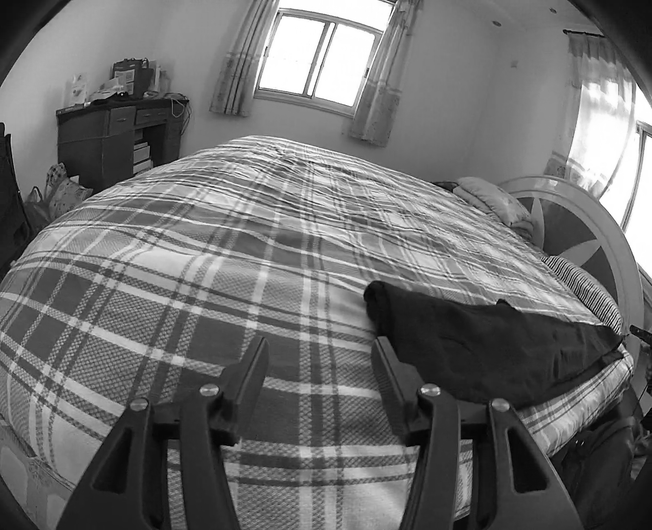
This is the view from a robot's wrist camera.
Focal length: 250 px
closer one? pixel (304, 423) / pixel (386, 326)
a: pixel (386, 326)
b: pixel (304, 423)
b
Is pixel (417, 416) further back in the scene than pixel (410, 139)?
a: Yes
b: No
b
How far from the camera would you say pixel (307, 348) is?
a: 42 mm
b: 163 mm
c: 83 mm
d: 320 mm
b
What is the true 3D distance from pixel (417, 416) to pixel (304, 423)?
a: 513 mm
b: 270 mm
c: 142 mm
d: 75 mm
d
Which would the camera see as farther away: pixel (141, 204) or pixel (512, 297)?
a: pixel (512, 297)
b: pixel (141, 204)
a
